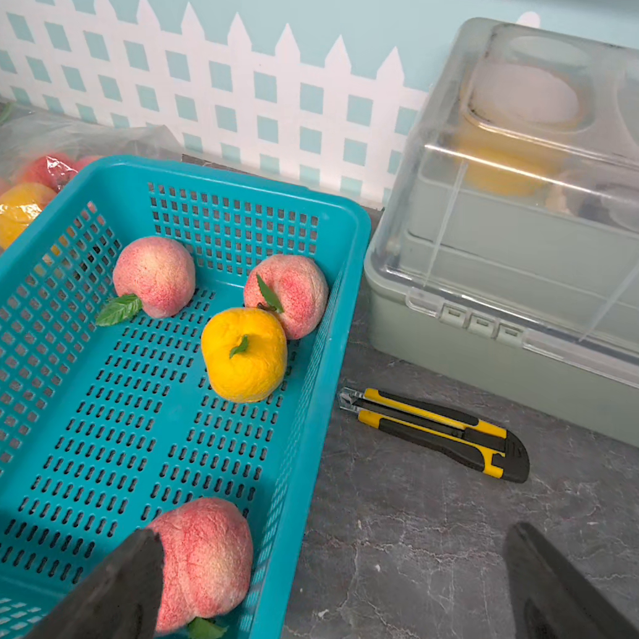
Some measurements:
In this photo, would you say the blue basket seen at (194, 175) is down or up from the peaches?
up
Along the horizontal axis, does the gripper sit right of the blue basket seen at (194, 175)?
yes
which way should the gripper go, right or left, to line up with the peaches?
left
